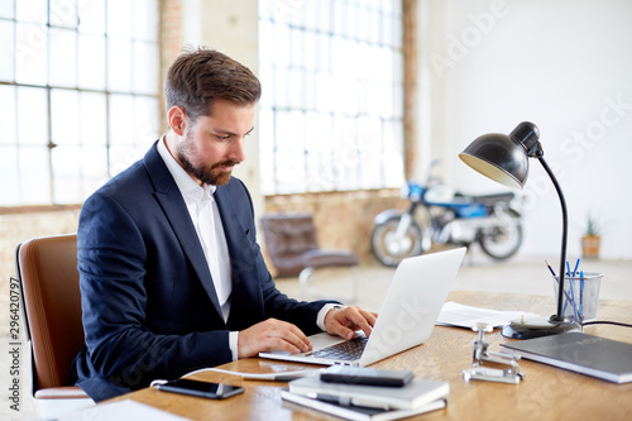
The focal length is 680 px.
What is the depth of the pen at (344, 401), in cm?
110.0
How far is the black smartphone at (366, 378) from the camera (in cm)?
114.6
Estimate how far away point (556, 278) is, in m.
1.774
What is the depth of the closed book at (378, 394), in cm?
111.0
